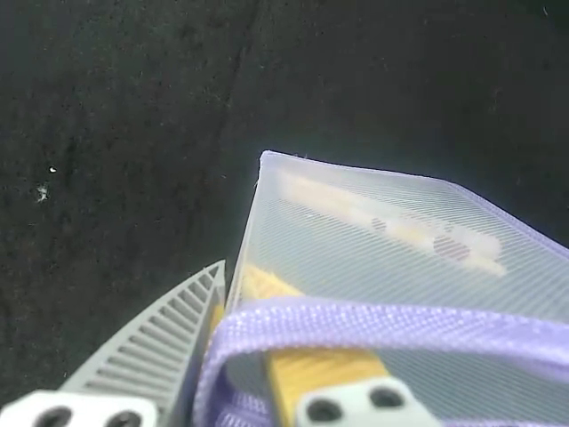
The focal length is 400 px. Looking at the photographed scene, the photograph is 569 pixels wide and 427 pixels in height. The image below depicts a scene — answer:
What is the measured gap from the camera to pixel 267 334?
0.286 ft

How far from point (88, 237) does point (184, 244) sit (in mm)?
59

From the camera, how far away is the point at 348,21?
0.246 m

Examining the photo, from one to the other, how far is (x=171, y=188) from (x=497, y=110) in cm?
21.0

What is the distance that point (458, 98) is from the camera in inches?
10.00

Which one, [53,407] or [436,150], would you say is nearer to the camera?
[53,407]

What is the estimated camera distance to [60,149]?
0.245 meters

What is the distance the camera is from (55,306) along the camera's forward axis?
9.99 inches

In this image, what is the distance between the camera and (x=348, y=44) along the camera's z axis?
248 millimetres

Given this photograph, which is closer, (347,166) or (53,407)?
(53,407)

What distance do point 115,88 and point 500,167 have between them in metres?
0.244

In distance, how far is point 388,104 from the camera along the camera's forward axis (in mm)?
252

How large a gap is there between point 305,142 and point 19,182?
0.575 feet

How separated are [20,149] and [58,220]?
47 mm

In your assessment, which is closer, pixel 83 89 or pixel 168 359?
pixel 168 359

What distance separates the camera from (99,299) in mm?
254

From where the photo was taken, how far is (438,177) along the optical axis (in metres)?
0.258

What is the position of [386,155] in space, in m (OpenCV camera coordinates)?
(0.070, -0.033, 0.255)

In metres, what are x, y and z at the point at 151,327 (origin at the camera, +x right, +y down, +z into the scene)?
(-0.029, 0.028, 0.096)

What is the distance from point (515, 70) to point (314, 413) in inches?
10.35

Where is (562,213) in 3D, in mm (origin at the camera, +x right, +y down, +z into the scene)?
(188, 4, 265)
